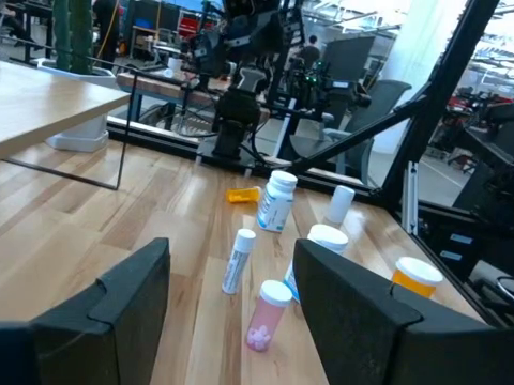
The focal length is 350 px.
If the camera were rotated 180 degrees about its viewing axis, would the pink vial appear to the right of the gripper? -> no
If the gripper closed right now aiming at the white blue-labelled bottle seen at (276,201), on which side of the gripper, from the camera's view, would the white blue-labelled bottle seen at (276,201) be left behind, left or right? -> right
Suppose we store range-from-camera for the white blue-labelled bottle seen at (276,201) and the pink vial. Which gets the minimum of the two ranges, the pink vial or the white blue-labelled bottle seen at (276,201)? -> the pink vial
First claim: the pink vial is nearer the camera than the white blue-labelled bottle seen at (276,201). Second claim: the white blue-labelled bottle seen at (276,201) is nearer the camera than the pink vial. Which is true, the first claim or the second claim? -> the first claim
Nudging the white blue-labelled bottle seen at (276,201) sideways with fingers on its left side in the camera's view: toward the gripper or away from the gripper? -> away from the gripper
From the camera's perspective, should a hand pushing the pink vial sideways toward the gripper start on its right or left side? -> right
